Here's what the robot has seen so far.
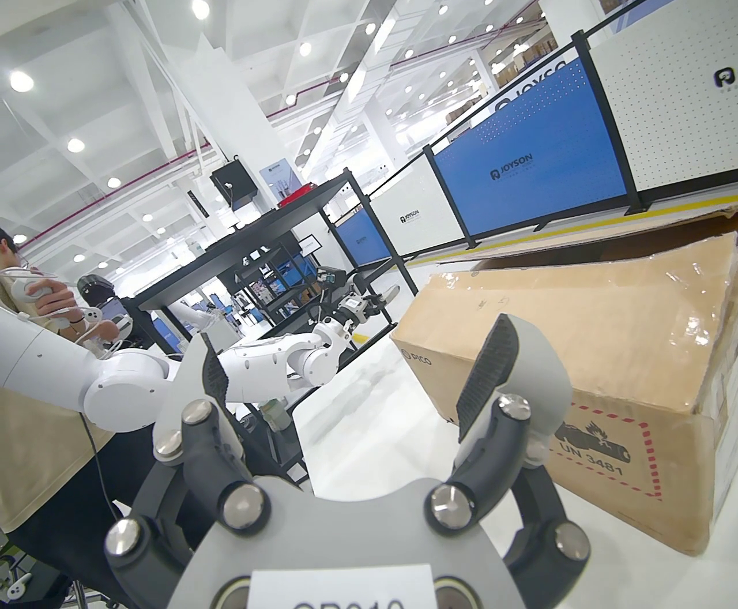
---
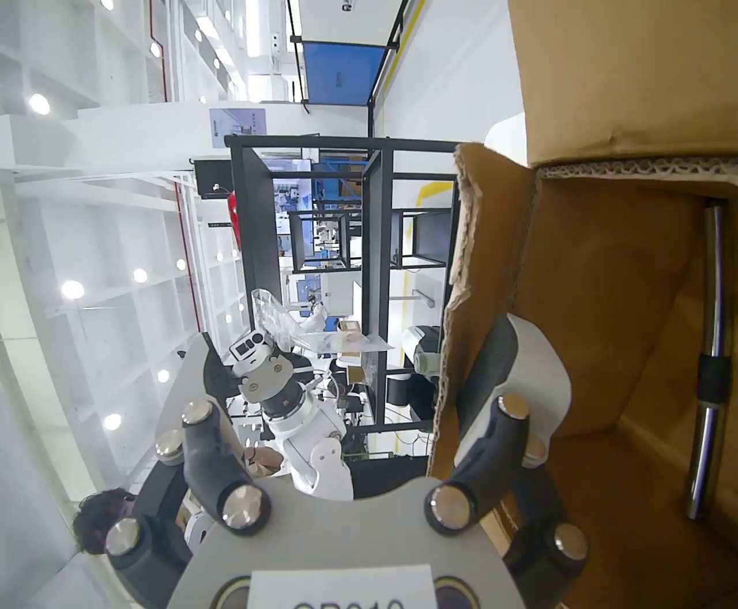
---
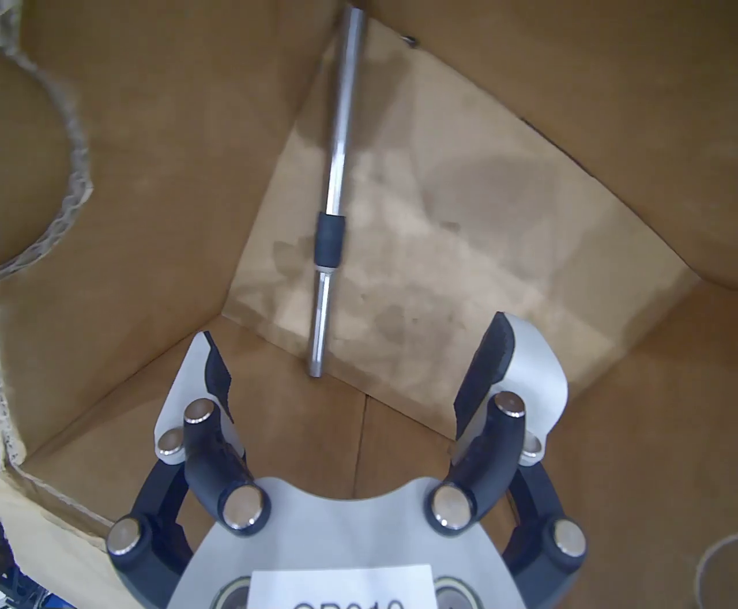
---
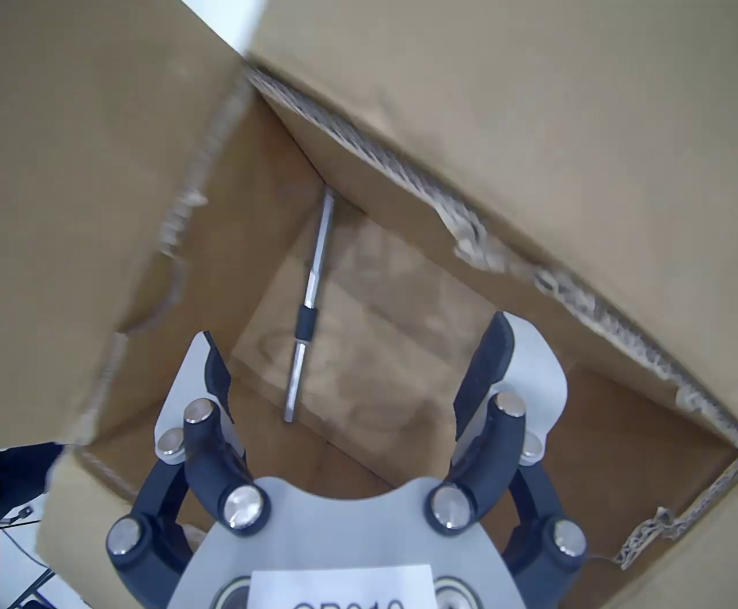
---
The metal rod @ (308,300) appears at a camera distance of 27 centimetres.
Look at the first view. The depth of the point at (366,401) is 59 centimetres.
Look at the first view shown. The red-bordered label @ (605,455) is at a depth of 19 centimetres.
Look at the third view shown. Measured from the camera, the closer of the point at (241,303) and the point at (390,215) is the point at (390,215).
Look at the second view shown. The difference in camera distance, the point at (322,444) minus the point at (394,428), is -49 centimetres.
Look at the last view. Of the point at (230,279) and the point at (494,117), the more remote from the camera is the point at (230,279).
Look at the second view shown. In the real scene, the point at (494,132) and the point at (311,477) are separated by 62 centimetres, point to point.
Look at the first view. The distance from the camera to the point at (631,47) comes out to 131 centimetres.
